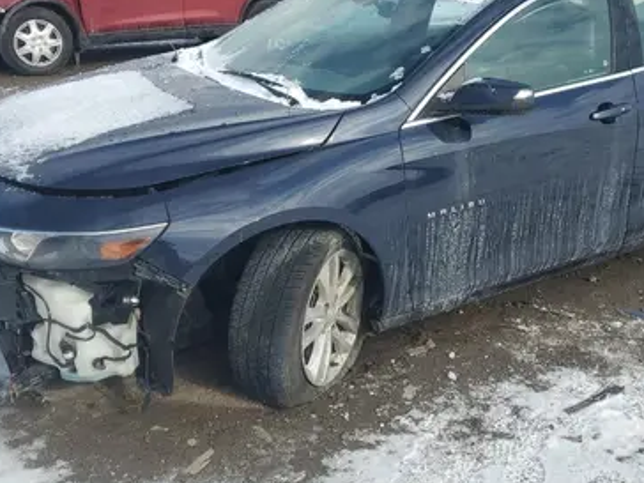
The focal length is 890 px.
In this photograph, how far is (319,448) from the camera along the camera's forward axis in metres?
3.07

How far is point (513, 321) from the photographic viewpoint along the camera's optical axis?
3.96 m

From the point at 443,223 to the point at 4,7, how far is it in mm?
7322

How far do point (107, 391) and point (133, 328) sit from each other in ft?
1.75

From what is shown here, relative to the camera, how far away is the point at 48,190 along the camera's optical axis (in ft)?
9.57

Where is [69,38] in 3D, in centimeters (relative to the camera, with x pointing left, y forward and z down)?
(270, 968, -219)

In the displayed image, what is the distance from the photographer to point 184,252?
9.41 feet

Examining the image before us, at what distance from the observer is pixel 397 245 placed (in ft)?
10.7

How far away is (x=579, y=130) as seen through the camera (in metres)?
3.61

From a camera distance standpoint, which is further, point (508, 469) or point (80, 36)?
point (80, 36)

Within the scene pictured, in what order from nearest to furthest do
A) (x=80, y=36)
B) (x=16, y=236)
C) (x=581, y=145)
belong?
1. (x=16, y=236)
2. (x=581, y=145)
3. (x=80, y=36)

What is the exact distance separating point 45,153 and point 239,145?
65cm

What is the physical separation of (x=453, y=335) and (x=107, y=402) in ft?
4.73

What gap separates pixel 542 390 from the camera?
3405 mm

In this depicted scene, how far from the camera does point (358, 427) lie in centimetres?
319

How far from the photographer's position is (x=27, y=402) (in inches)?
131

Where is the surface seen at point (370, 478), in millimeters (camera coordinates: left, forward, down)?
(-157, 2902, 754)

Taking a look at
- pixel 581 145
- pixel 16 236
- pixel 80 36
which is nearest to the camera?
pixel 16 236

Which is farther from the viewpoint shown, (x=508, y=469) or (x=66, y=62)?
(x=66, y=62)

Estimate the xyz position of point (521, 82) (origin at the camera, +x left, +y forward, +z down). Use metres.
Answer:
(-0.79, 3.49, -0.63)

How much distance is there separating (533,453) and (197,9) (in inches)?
318

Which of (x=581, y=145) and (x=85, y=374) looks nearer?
(x=85, y=374)

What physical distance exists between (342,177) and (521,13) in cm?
114
